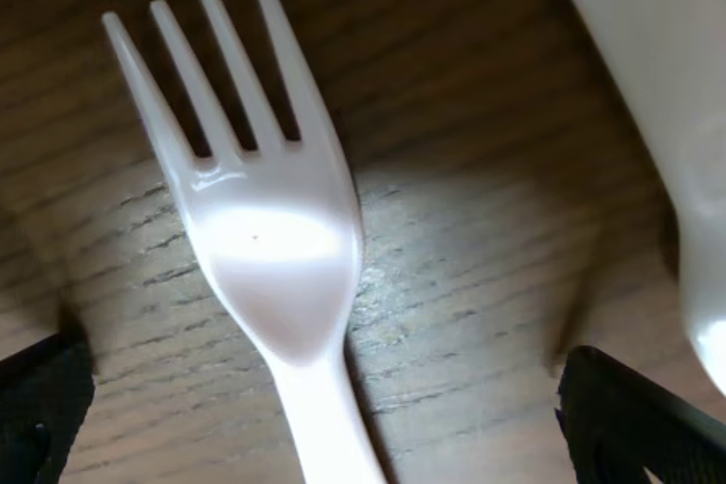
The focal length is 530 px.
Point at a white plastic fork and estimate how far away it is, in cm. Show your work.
Pixel: (266, 199)
Edge pixels: (200, 265), (357, 202)
Apparent span = √((357 - 200)² + (265 - 202)²) = 169 px
Physical span ≈ 2.6 cm
Depth = focal length · physical span / apparent span = 530 · 2.6 / 169 = 8.2 cm
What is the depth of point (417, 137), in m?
0.074
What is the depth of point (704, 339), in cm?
8.4
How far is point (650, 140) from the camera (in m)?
0.074
